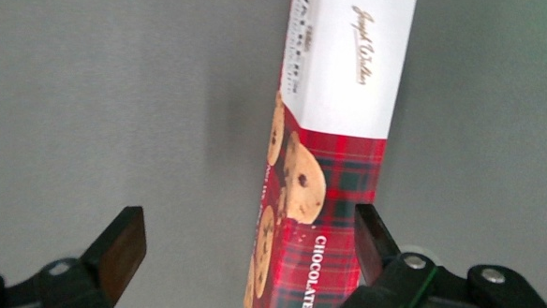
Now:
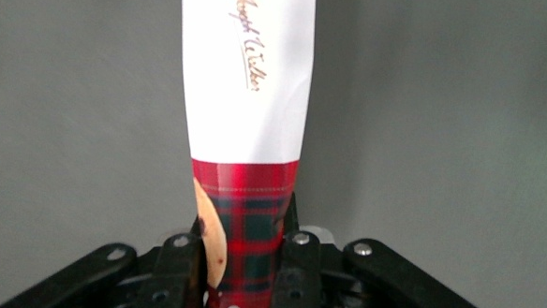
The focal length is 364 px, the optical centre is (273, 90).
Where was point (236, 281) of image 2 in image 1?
moved
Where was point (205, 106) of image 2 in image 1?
moved
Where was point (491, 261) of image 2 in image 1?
[474, 146]
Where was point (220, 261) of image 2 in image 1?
moved
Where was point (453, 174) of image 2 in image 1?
[410, 46]
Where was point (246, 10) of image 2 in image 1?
moved
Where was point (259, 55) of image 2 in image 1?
moved
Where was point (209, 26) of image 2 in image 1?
moved
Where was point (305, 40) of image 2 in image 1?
moved
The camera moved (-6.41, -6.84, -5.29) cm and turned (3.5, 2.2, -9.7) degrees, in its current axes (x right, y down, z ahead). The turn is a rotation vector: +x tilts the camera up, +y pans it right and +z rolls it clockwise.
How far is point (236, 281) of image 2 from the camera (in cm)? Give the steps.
In image 1: it moved, so can't triangulate
Depth by eye: about 11.3 cm
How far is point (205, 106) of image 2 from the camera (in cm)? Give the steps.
In image 1: it moved, so can't triangulate
Depth by eye: about 10.3 cm
